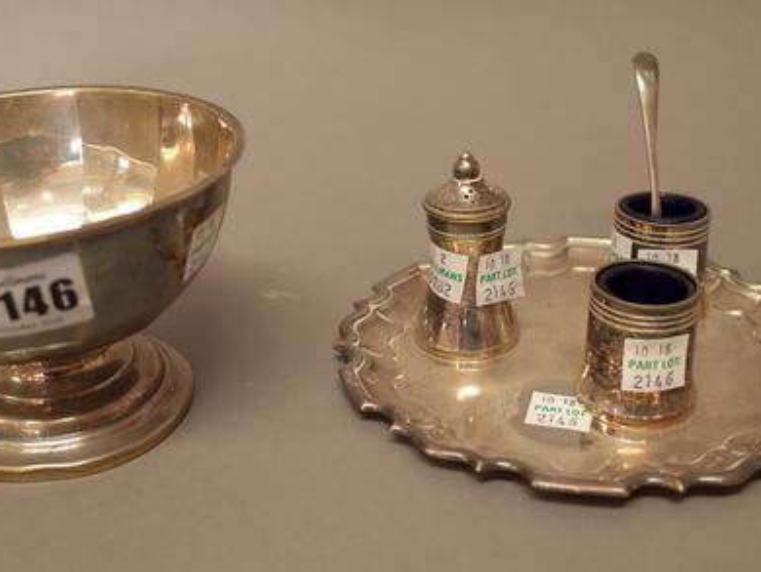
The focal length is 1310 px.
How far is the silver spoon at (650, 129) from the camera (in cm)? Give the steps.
Opposite edges: (641, 51), (661, 214)
True span across the line of sight ≈ 6.2 cm
Span in the image = √((661 − 641)² + (214 − 51)²) = 164 px
Depth = focal length × true span / span in the image = 1310 × 6.2 / 164 = 49.5 cm
